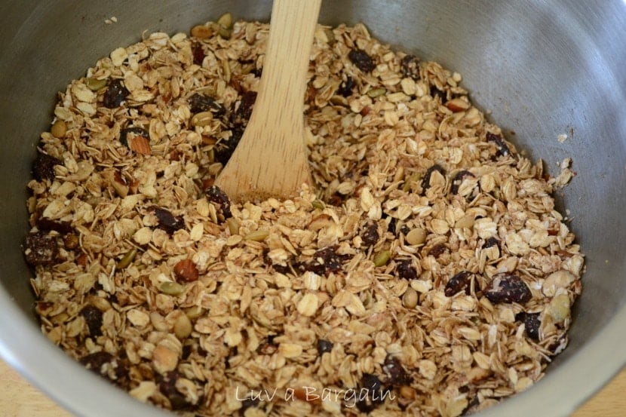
Camera distance of the raisin at 507,289? Measure in mm. Answer in JSON.
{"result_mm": 353}

Point 397,136 to the raisin at 507,289, how far? Measure in mm. Answer in JSON.
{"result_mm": 86}

what is distance of point 335,189 to the camera
Measure in mm. Answer in JSON.
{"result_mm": 397}

What distance separates point 39,141 from the camera? Measure in mm. Answer in JSON.
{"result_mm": 375}

